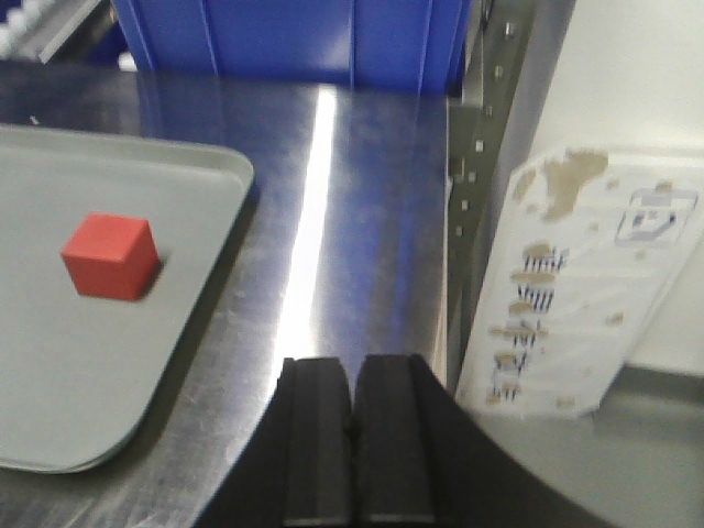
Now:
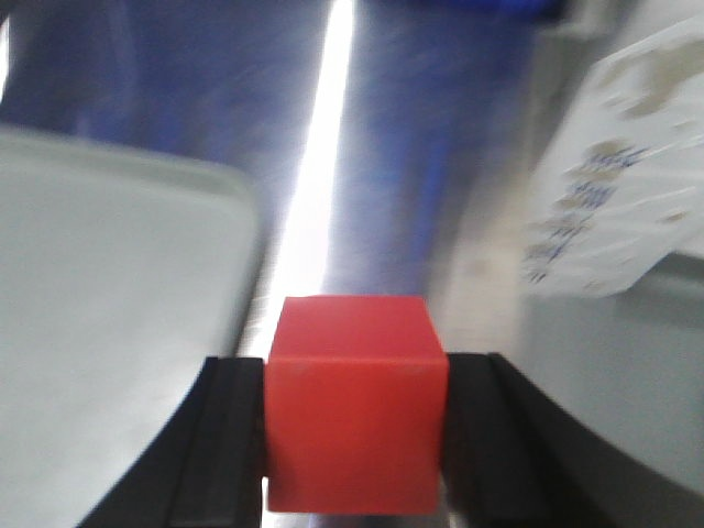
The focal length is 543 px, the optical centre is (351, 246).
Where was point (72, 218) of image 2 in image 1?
[100, 175]
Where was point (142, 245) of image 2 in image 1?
[149, 186]
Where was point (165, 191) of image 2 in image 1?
[167, 159]
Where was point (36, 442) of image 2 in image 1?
[63, 288]
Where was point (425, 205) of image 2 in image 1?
[350, 163]
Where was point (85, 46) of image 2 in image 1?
[116, 98]
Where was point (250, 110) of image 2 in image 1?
[228, 124]
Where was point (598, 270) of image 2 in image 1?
[563, 382]
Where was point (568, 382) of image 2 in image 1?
hidden
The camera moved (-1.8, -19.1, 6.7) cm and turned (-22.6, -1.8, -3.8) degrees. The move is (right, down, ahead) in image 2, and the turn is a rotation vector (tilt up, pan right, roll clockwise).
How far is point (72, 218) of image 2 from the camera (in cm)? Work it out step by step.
Same point in image 1: (100, 175)
Lens distortion: small
Corrected for the turn = (100, 175) rotated by (22.6, 1.8, 3.8) degrees = (98, -85)
Shift in y = -85 - 218 = -303 px
Pixels from centre = -85 - 246 = -331 px
Depth = (focal length * move down - pixels from centre * move ahead) / shift = (543 * (-19.1) - (-331) * 6.7) / (-303) = (-10371.3 - (-2217.7)) / (-303) = -8153.6 / (-303) = 26.9 cm
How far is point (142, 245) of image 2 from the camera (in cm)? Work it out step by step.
Same point in image 1: (149, 186)
Lens distortion: small
Corrected for the turn = (149, 186) rotated by (22.6, 1.8, 3.8) degrees = (154, -67)
Shift in y = -67 - 245 = -312 px
Pixels from centre = -67 - 246 = -313 px
Depth = (focal length * move down - pixels from centre * move ahead) / shift = (543 * (-19.1) - (-313) * 6.7) / (-312) = (-10371.3 - (-2097.1)) / (-312) = -8274.2 / (-312) = 26.5 cm
